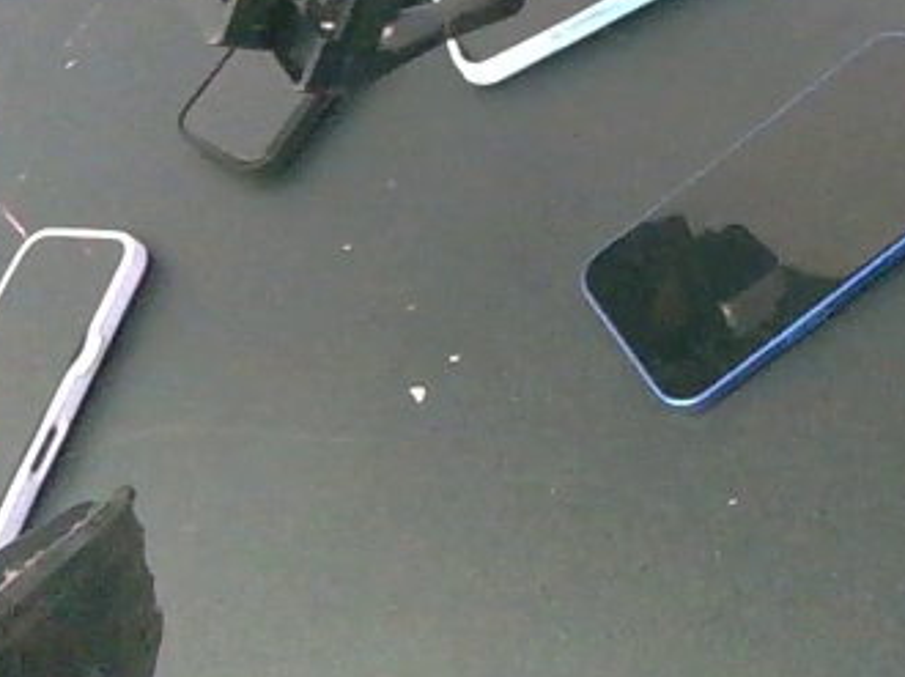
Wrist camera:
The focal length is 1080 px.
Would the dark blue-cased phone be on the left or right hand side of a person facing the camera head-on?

left

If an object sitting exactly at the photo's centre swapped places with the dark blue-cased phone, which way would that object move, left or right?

right

